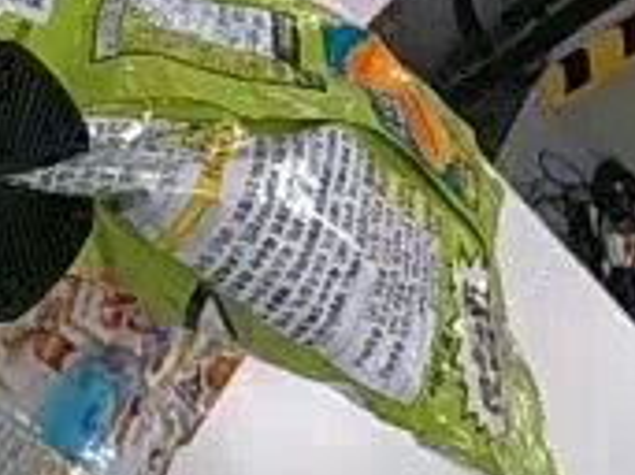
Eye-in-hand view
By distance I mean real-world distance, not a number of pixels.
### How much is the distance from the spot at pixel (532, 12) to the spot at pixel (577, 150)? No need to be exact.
40 centimeters

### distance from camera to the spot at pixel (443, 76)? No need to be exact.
199 centimeters

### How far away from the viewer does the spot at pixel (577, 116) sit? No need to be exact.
223 centimeters

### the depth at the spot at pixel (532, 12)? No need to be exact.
215 centimeters

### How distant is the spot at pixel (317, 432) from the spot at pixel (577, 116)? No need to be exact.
198 centimeters

